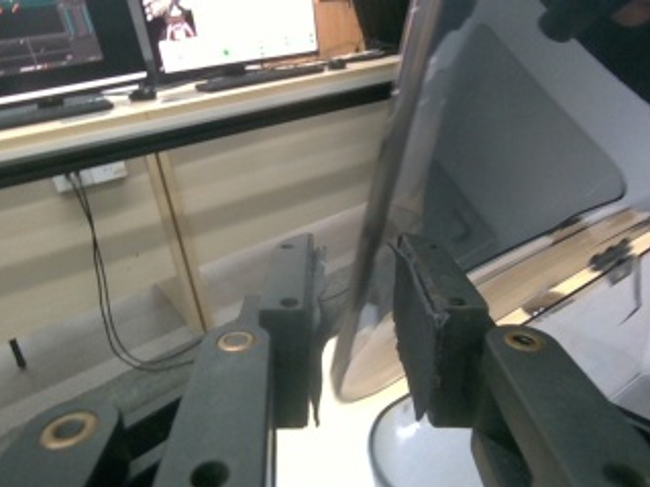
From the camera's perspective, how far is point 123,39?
1.33 metres

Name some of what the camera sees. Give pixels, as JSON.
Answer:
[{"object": "lid", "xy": [500, 161]}]

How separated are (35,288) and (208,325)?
1.757ft

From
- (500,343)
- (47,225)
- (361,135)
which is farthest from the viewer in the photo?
(361,135)

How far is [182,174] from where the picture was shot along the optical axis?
49.57 inches

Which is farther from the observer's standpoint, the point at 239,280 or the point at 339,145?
the point at 239,280

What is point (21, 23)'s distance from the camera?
3.915 feet

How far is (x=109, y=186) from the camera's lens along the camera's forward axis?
113.1cm

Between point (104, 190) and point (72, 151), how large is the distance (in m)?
0.39

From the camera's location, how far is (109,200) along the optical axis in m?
1.14

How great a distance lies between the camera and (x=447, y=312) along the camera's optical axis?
7.4 centimetres

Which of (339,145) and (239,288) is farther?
(239,288)

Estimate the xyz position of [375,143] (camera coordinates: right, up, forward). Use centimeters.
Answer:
(18.2, 35.8, 159.3)

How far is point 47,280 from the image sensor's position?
1122 millimetres

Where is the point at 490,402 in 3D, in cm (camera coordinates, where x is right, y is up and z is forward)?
(2.6, -2.5, 7.0)

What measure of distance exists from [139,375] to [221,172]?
2.173 ft

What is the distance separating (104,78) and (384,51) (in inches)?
40.25

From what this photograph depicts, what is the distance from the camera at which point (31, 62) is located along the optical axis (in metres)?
1.24
